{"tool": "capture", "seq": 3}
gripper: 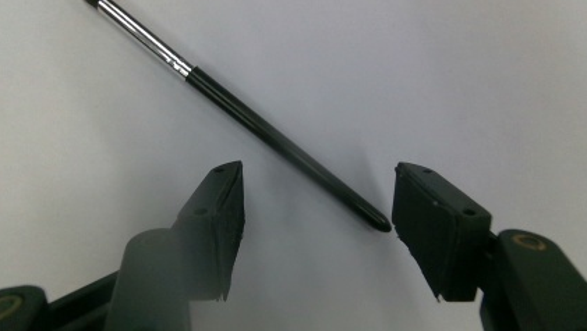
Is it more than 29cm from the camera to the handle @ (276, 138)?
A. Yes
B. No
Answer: B. No
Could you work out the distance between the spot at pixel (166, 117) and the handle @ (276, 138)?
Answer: 4cm
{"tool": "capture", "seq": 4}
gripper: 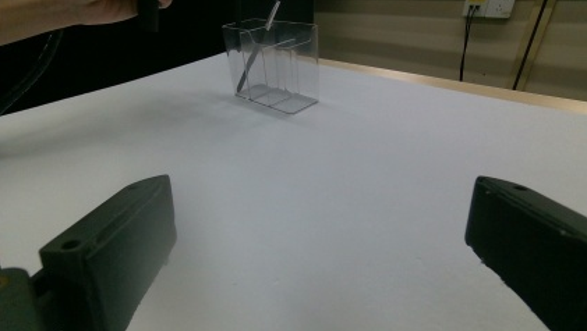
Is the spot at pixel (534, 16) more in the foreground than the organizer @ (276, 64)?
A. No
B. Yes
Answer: A. No
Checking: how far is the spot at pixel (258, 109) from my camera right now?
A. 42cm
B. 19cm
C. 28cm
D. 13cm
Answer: A. 42cm
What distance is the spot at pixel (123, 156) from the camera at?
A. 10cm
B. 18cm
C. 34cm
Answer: C. 34cm
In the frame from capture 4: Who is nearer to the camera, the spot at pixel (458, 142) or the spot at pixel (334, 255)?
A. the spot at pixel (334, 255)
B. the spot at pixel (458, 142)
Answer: A. the spot at pixel (334, 255)
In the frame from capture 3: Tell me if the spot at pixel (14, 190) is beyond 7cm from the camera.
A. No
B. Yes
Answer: B. Yes
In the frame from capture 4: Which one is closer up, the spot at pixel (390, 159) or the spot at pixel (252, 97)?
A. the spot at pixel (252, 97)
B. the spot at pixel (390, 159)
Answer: B. the spot at pixel (390, 159)
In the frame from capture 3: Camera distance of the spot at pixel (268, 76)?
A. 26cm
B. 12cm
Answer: B. 12cm
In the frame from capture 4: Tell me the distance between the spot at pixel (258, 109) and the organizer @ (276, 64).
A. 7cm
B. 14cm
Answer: A. 7cm
